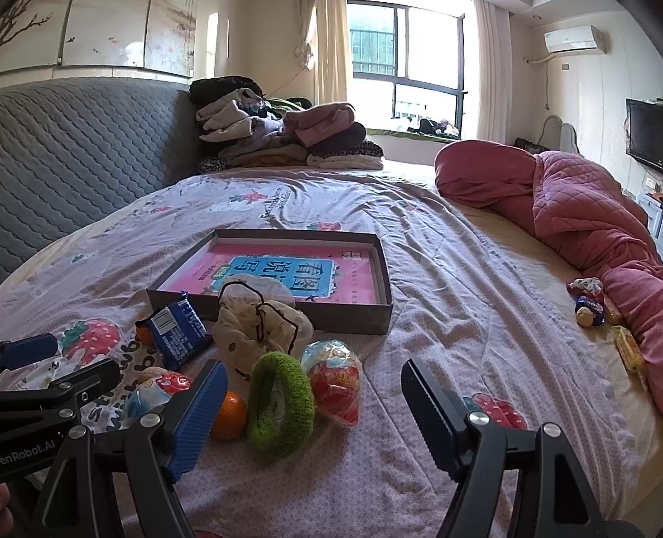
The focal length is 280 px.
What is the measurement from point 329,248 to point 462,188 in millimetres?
621

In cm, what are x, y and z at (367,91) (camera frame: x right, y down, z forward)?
(48.4, -227.4, 301.4)

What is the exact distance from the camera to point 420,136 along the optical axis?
8.799 ft

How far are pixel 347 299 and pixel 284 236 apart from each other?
0.678 feet

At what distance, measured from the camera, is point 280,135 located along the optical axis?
136.5 cm

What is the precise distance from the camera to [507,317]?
12.30 inches

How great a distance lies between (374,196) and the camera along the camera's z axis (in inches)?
30.65

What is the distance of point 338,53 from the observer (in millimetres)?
2117

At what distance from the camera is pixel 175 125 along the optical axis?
43.88 inches

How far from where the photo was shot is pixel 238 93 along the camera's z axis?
4.133 ft

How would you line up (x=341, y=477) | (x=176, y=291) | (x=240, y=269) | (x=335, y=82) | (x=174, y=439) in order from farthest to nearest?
1. (x=335, y=82)
2. (x=240, y=269)
3. (x=176, y=291)
4. (x=341, y=477)
5. (x=174, y=439)

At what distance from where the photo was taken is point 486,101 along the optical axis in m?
2.237

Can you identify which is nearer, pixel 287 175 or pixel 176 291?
pixel 176 291

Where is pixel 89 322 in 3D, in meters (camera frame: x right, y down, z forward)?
(-0.323, 0.065, 0.262)

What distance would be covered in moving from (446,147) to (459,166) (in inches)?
4.21

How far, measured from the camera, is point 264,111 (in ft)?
4.633

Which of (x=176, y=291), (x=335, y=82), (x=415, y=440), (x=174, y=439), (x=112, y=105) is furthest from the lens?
(x=335, y=82)

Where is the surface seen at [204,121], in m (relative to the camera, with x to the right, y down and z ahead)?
(-0.688, -0.840, 1.280)

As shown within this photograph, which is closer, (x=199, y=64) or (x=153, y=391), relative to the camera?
(x=153, y=391)

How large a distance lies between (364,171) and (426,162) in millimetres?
1917

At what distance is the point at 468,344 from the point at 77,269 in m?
0.664

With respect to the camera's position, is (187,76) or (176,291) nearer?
(176,291)

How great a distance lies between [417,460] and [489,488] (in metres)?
0.151
